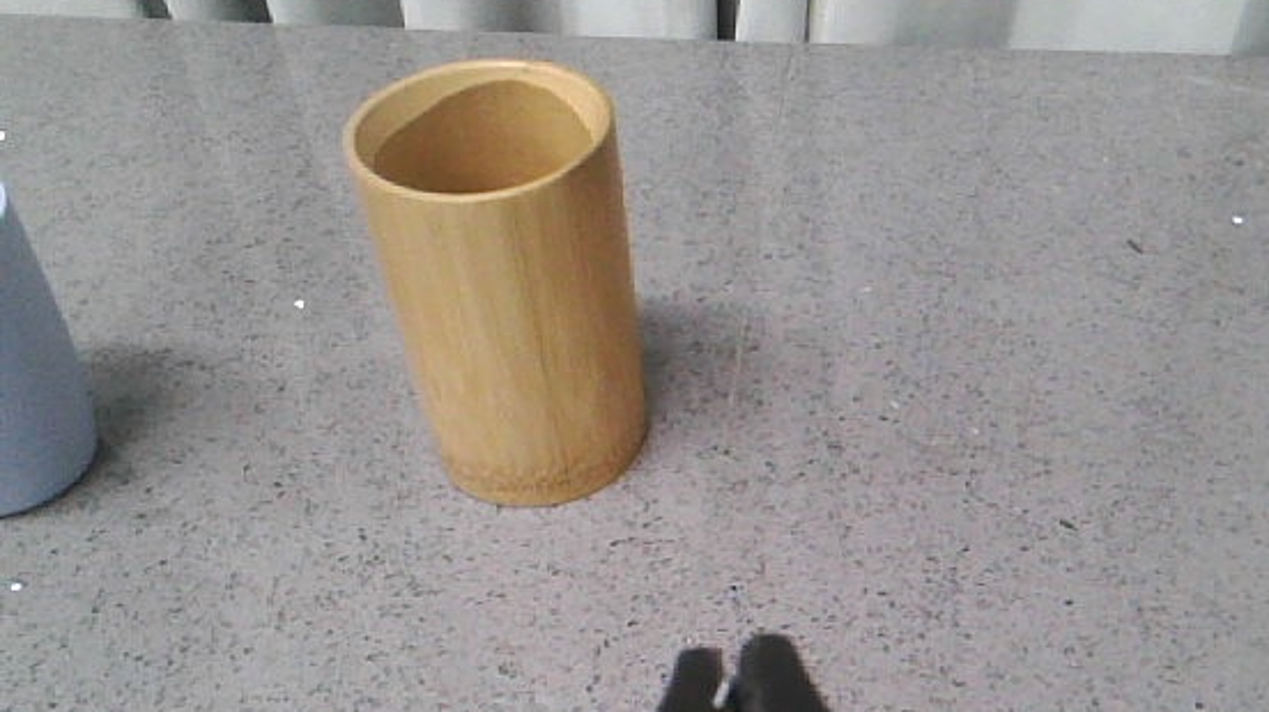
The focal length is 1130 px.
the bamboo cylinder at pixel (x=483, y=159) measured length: 14.4 cm
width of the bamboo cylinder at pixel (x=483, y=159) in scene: 7.3 cm
